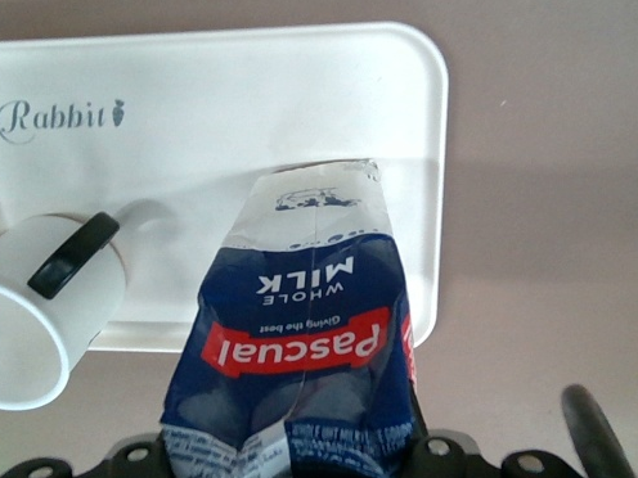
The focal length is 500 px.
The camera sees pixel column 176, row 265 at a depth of 34.5 centimeters.
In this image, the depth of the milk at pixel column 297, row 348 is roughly 13.3 centimeters.
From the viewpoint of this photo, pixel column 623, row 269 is 31.6 centimeters away.
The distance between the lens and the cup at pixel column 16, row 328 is 32.6 centimeters.
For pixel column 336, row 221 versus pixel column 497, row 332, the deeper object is pixel column 497, row 332.
